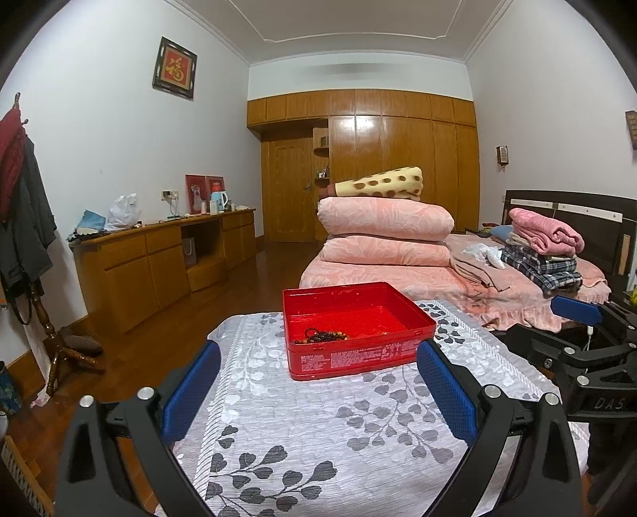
distance the wooden sideboard @ x=159, y=254 and the red tin box @ x=354, y=354
A: 111 centimetres
B: 162 centimetres
Answer:
B: 162 centimetres
What's the distance from my viewpoint to the red tin box @ x=354, y=354?
A: 35 centimetres
B: 142 centimetres
C: 70 centimetres
Answer:
A: 35 centimetres
Estimate the camera's range to the bed @ x=458, y=278.
A: 94 centimetres
B: 239 centimetres
C: 150 centimetres
D: 59 centimetres
Answer:
A: 94 centimetres
How far is it from the grey leaf-pattern cloth @ x=318, y=437 over to the bed @ x=458, y=278?
A: 94 centimetres
B: 194 centimetres
Answer:
A: 94 centimetres
What distance separates point x=208, y=355 from point x=220, y=172?
A: 188 centimetres
B: 109 centimetres
C: 324 centimetres
D: 63 centimetres
Answer:
C: 324 centimetres
the depth at point x=208, y=355?
A: 19 centimetres
B: 9 centimetres
C: 5 centimetres
Answer:
B: 9 centimetres
Please tell me the depth of the grey leaf-pattern cloth @ x=318, y=437 as seen from the camera.
A: 24 centimetres
B: 11 centimetres
Answer:
A: 24 centimetres
